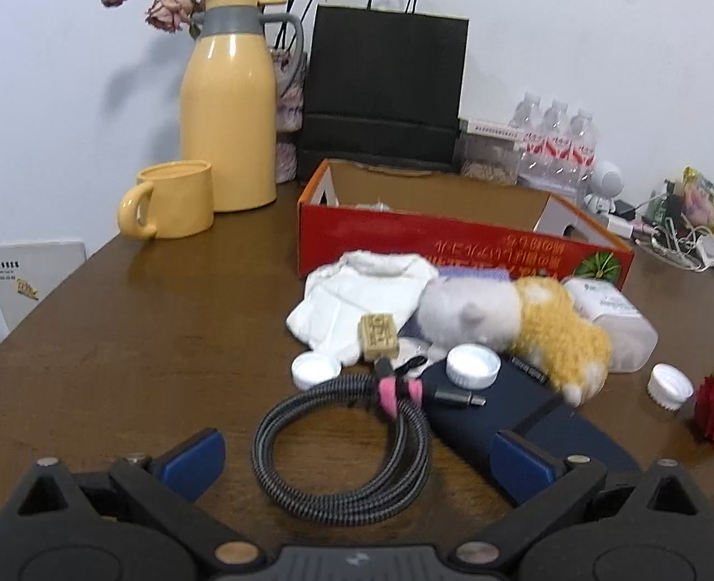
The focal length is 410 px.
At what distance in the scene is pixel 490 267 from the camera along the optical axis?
1.170 ft

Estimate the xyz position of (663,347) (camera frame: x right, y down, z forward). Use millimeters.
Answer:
(311, 48, 326)

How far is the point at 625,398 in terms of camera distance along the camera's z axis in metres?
0.25

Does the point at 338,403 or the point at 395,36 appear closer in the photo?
the point at 338,403

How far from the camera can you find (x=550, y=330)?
0.781 feet

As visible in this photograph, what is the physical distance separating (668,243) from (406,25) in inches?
26.00

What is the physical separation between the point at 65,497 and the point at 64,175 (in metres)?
1.00

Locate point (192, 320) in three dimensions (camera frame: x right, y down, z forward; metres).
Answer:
(-0.129, 0.022, 0.303)

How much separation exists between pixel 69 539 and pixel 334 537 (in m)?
0.13

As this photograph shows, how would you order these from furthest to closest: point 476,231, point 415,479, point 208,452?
point 476,231 > point 415,479 > point 208,452

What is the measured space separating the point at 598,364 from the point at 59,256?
111.9cm

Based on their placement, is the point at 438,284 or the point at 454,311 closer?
the point at 454,311

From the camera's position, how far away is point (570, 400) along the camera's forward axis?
0.696 feet

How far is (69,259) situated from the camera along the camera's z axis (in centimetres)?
85.0

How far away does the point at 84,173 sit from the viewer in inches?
30.20

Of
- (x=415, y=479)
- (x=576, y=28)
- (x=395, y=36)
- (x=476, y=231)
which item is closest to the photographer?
(x=415, y=479)

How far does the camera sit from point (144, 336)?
0.28 m

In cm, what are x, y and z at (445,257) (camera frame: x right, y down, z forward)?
(7.7, -3.0, 35.4)

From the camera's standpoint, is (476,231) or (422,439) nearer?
(422,439)

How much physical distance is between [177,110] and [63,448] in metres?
0.74

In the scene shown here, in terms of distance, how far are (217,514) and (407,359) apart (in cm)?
14.7

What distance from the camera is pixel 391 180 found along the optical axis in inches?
21.55

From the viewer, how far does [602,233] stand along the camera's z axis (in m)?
0.41
